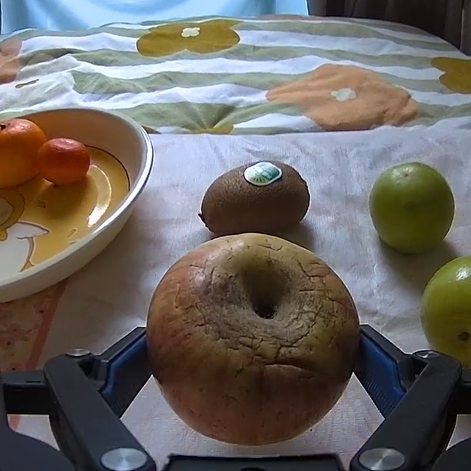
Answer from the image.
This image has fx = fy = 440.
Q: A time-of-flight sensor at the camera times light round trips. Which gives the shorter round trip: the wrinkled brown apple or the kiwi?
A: the wrinkled brown apple
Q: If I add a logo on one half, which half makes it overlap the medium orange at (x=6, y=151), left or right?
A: left
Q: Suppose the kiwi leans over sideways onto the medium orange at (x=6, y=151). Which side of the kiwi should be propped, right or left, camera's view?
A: left
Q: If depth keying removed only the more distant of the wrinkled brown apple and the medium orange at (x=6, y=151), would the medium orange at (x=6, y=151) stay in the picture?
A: no
